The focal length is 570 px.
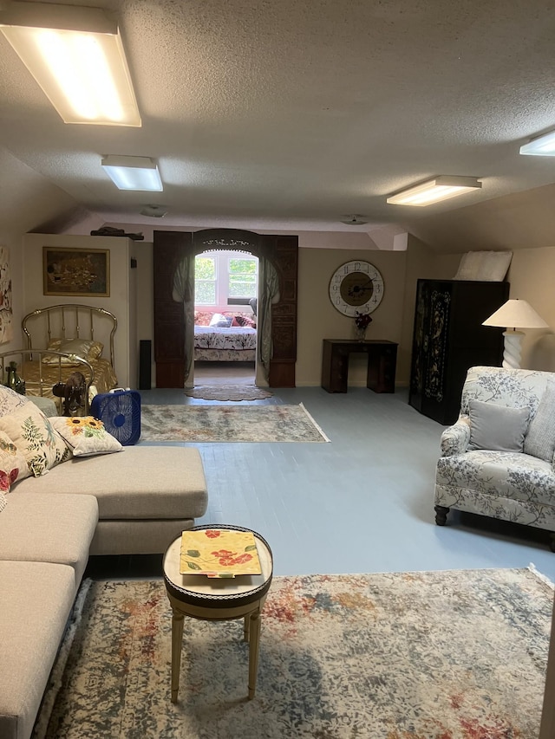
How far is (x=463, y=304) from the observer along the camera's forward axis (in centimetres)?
599

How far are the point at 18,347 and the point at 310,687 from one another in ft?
17.1

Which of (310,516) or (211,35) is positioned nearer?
(211,35)

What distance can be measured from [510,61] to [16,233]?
5.40 metres

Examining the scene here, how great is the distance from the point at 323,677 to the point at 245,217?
6293 millimetres

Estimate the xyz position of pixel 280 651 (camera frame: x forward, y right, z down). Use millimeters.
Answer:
(2348, 13, 1168)

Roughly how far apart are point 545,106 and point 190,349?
230 inches

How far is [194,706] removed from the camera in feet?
6.68

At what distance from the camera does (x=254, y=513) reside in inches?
143

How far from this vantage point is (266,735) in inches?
75.8

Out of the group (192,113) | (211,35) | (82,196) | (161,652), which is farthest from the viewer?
(82,196)

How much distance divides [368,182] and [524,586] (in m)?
3.19

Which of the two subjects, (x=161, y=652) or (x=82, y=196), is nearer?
(x=161, y=652)

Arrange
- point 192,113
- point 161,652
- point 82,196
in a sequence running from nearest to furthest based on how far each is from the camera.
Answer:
point 161,652
point 192,113
point 82,196

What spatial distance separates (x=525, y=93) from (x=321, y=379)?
6.01m

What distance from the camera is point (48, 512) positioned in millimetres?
2498

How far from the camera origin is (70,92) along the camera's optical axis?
2.39 m

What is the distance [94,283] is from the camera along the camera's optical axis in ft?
21.3

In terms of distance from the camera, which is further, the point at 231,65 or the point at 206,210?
the point at 206,210

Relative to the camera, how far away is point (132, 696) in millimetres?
2057

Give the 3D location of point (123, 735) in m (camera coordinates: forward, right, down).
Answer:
(1.88, -0.51, 1.22)

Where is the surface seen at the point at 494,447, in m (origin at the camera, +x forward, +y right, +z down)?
(3.84, 1.47, 0.53)

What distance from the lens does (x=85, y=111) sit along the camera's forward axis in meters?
2.65
